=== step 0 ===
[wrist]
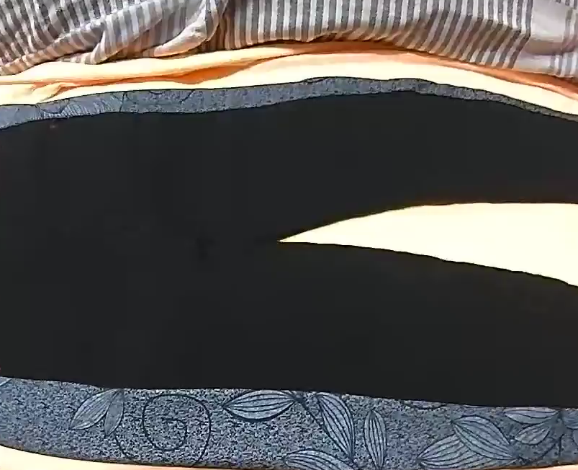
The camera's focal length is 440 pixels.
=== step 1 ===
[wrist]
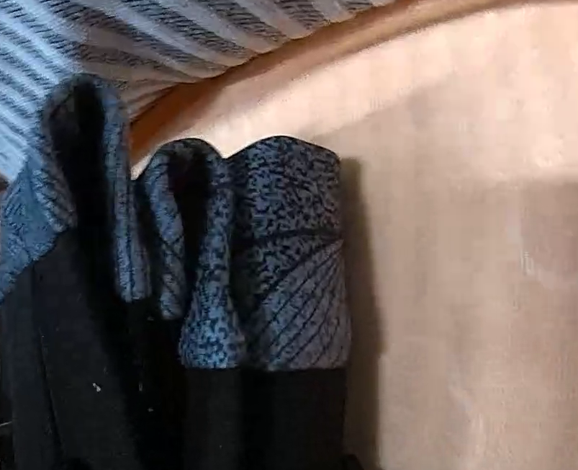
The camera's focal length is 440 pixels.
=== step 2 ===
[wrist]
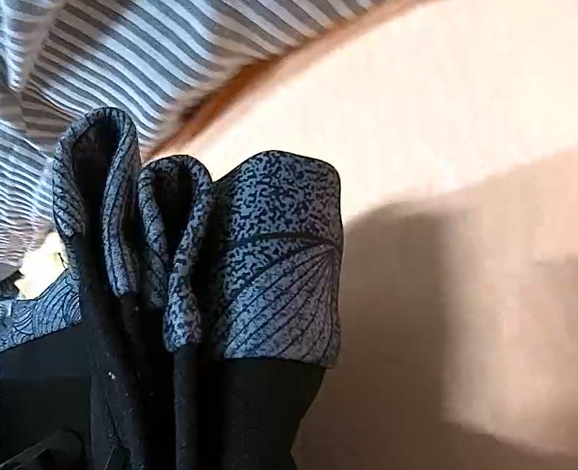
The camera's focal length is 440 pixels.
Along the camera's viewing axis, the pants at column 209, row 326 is 9.5 cm out.
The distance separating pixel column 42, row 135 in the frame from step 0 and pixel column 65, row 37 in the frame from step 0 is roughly 12.4 cm.
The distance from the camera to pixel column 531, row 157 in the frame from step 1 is 8.8 cm.
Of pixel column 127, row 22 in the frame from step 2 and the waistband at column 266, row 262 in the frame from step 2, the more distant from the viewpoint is pixel column 127, row 22 in the frame from step 2.
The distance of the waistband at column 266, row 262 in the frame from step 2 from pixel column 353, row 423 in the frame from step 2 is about 13.4 cm.
